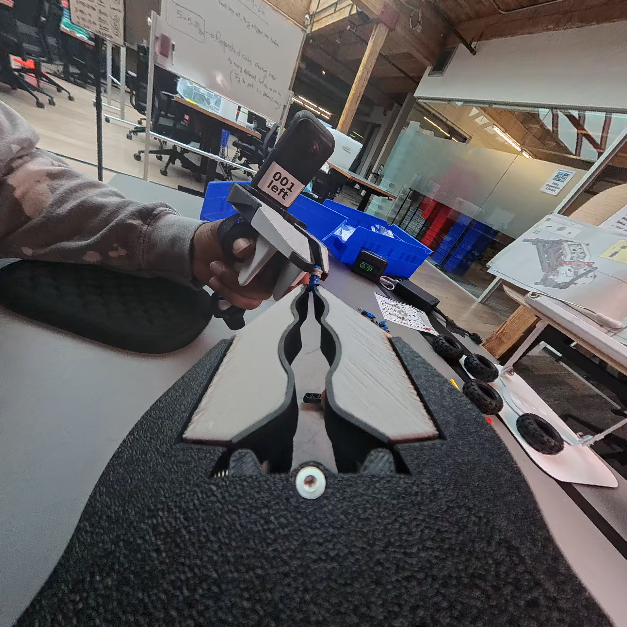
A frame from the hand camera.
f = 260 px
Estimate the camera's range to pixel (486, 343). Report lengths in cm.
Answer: 246.6
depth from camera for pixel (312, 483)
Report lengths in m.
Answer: 0.052
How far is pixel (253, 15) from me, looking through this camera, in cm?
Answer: 175.9
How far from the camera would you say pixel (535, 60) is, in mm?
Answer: 3395
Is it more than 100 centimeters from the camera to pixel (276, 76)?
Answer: Yes
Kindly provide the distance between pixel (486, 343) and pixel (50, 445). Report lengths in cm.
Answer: 291.8
